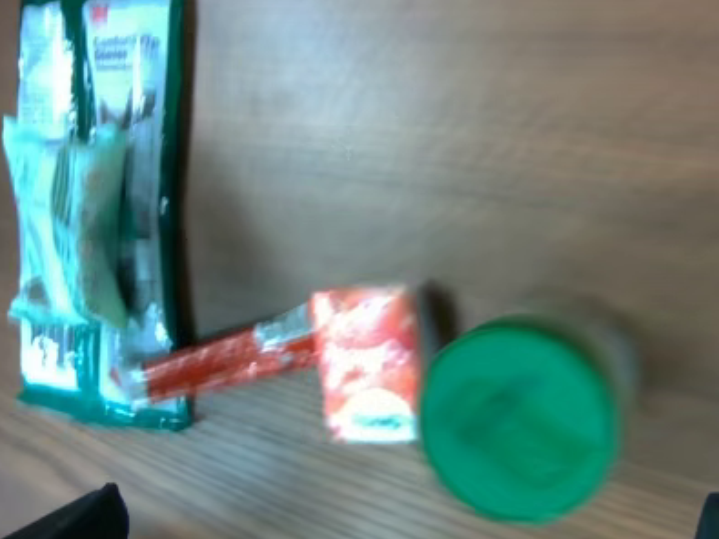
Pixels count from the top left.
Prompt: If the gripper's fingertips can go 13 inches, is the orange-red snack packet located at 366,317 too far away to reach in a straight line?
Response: no

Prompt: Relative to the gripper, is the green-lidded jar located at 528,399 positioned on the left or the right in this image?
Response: right

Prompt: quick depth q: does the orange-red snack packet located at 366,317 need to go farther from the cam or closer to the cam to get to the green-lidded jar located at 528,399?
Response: closer

